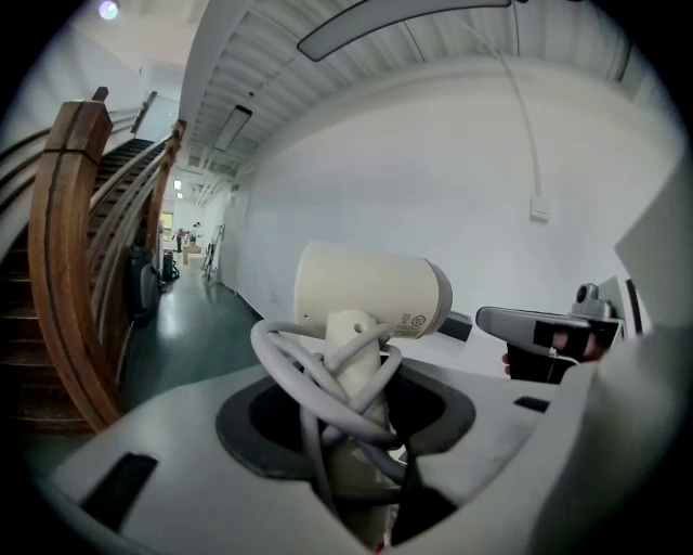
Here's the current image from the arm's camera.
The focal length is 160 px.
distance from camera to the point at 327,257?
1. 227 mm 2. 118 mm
2
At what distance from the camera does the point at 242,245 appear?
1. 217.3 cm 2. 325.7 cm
1
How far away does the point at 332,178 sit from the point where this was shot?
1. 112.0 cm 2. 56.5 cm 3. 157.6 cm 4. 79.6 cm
1
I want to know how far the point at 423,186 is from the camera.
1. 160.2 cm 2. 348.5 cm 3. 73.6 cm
3
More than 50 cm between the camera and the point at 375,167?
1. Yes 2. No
1
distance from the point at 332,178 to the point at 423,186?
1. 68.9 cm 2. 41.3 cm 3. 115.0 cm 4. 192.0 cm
1
